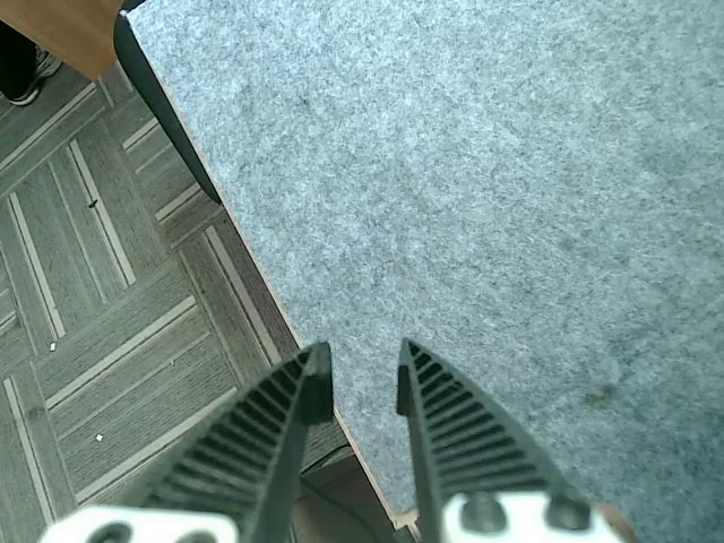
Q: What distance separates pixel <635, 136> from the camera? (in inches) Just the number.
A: 10.0
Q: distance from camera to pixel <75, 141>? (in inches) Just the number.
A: 52.7
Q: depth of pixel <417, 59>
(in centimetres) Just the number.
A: 30.2
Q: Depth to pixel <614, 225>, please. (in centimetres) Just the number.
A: 25.0
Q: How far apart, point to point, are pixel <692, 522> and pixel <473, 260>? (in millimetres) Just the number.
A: 150
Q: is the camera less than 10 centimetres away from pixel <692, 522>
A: no
